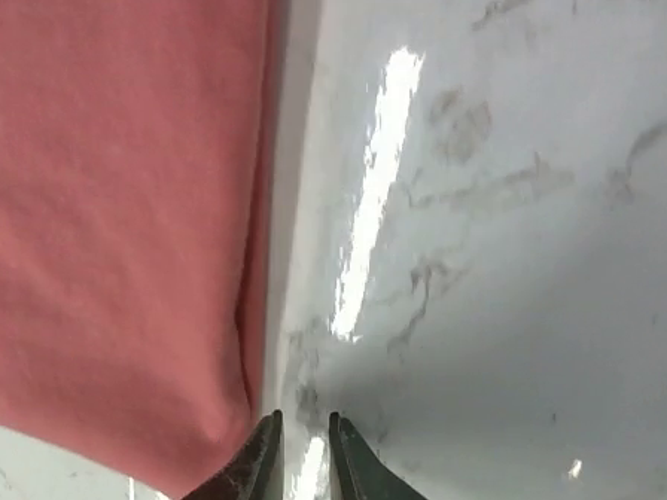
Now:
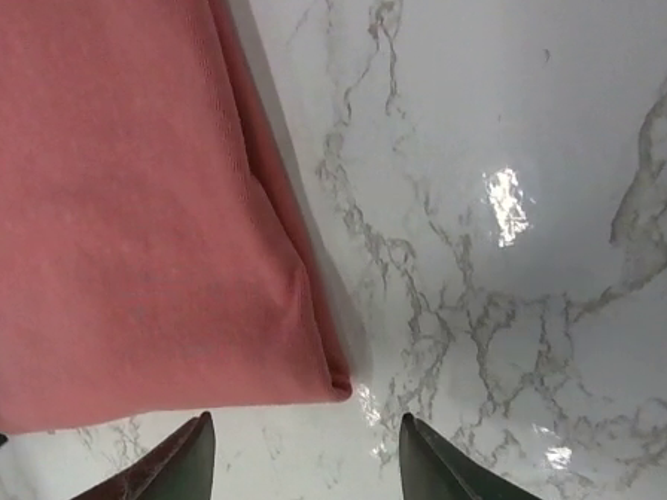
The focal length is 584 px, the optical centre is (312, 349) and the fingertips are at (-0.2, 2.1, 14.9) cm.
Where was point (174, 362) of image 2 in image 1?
[64, 425]
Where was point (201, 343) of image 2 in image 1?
[103, 426]
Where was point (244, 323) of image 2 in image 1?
[163, 435]
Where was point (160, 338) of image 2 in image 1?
[52, 390]
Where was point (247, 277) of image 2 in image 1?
[184, 394]
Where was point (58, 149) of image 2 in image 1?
out of view
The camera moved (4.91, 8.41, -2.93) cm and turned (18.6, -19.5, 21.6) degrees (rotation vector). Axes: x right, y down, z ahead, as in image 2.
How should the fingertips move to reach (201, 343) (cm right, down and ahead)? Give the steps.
Same point in image 1: (103, 426)
Lens distortion: small
Corrected for the turn = (103, 426) rotated by (-18.6, 19.5, -21.6) degrees = (378, 664)
Disparity in y = 664 − 343 = 321 px
Pixels from centre = 664 − 349 = 315 px
Depth = (focal length × move down − pixels from centre × move ahead) / disparity = (584 × 8.41 − 315 × (-2.93)) / 321 = (4911.44 − (-922.95)) / 321 = 5834.39 / 321 = 18.2 cm
Right of the camera = (x − centre x) × depth / focal length = (201 − 312) × 18.2 / 584 = -3.5 cm
Down from the camera = (y − centre y) × depth / focal length = (343 − 349) × 18.2 / 584 = -0.2 cm
Offset = (right, down, depth) − fingertips = (-3.5, -0.2, 18.2) − (-0.2, 2.1, 14.9) = (-3.3, -2.3, 3.3) cm
Between the fingers? no
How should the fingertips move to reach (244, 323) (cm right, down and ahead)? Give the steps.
Same point in image 1: (163, 435)
Lens distortion: small
Corrected for the turn = (163, 435) rotated by (-18.6, 19.5, -21.6) degrees = (441, 657)
Disparity in y = 657 − 323 = 334 px
Pixels from centre = 657 − 349 = 308 px
Depth = (focal length × move down − pixels from centre × move ahead) / disparity = (584 × 8.41 − 308 × (-2.93)) / 334 = (4911.44 − (-902.44)) / 334 = 5813.88 / 334 = 17.4 cm
Right of the camera = (x − centre x) × depth / focal length = (244 − 312) × 17.4 / 584 = -2.0 cm
Down from the camera = (y − centre y) × depth / focal length = (323 − 349) × 17.4 / 584 = -0.8 cm
Offset = (right, down, depth) − fingertips = (-2.0, -0.8, 17.4) − (-0.2, 2.1, 14.9) = (-1.8, -2.9, 2.5) cm
Between the fingers? no
